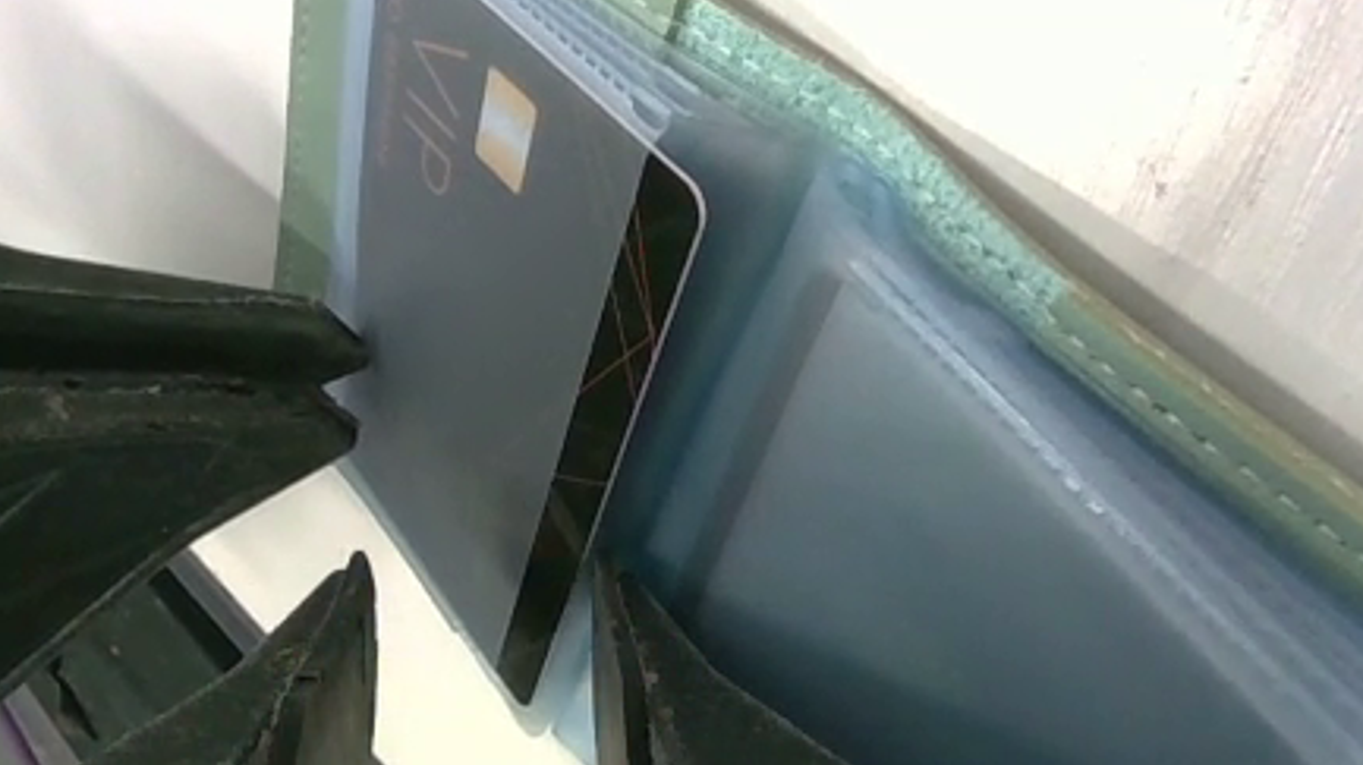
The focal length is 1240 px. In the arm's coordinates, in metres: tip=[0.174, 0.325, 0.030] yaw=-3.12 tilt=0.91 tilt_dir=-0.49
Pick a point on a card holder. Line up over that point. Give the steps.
Card holder: pixel (927, 492)
Spot straight below the gripper: (534, 576)
Error right in the image ≈ 0.051 m
Error up in the image ≈ 0.033 m
Image right, in the arm's axes = (cos(yaw), sin(yaw)) = (cos(-3.12), sin(-3.12)) = (-1.000, -0.022)
Image up, in the arm's axes = (-sin(yaw), cos(yaw)) = (0.022, -1.000)
Move = error right × image right + error up × image up = 0.051 × (-1.000, -0.022) + 0.033 × (0.022, -1.000) = (-0.050, -0.034) m
Goal = tip + move = (0.174, 0.325) + (-0.050, -0.034) = (0.124, 0.291) m
Length of the move = √((-0.050)² + (-0.034)²) = 0.060 m
Lined up before the move (within 0.02 m)? 0.060 ≥ 0.02, so no
